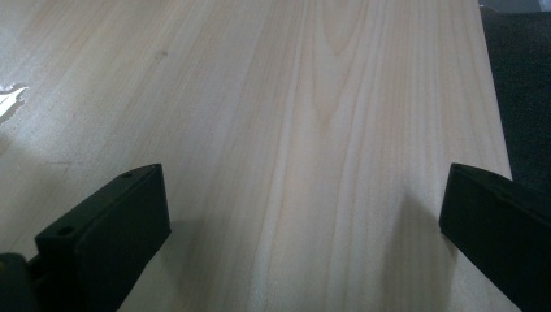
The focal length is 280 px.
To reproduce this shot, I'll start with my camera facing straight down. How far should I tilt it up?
27 deg.
